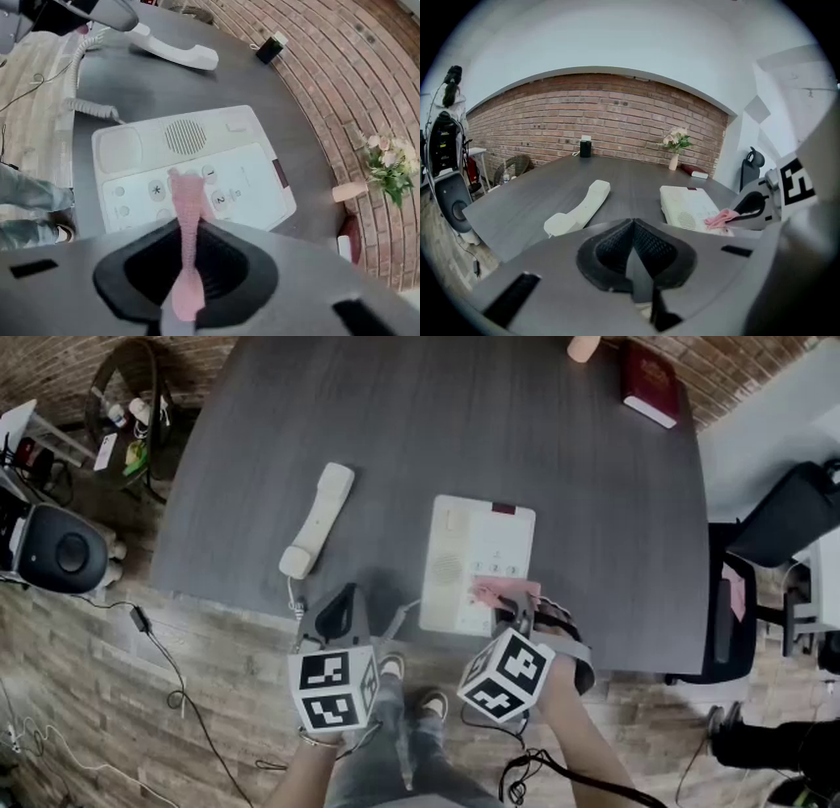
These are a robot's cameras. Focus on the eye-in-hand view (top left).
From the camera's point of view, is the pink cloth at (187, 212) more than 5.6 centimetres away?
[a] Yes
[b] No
[a] Yes

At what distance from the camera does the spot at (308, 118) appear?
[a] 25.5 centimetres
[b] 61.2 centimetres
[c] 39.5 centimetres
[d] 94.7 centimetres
[b] 61.2 centimetres

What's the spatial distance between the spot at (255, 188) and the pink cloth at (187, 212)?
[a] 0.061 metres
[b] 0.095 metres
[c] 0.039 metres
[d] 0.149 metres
[b] 0.095 metres

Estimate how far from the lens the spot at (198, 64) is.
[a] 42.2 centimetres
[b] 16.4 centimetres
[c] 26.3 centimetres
[c] 26.3 centimetres

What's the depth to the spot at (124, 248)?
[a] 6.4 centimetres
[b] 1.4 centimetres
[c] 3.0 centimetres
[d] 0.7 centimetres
[a] 6.4 centimetres

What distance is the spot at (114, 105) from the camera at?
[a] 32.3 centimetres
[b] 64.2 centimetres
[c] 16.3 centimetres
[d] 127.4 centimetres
[c] 16.3 centimetres

